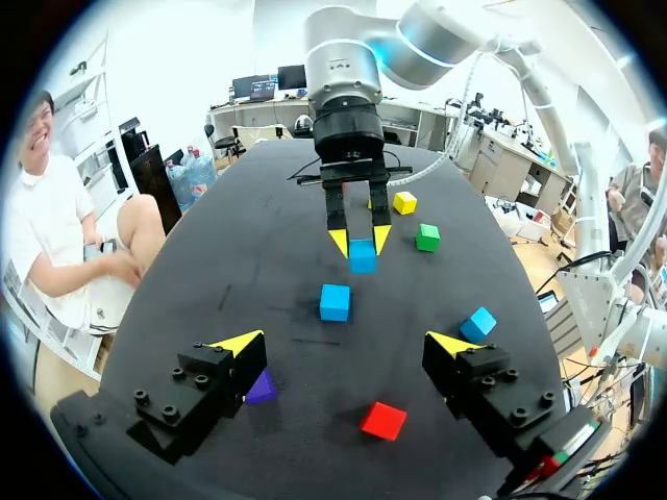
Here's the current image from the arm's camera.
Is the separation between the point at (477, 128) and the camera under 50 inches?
No
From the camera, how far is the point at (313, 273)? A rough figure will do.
It's roughly 11 inches from the lens.
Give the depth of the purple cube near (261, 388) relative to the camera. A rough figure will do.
Its depth is about 6 inches.
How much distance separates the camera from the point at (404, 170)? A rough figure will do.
Close to 9 inches.
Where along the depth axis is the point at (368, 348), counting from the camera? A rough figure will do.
The depth is 9 inches.
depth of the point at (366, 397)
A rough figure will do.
That's 7 inches.
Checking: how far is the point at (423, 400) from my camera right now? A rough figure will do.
I'd say 7 inches.
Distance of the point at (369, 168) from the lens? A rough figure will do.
9 inches from the camera.
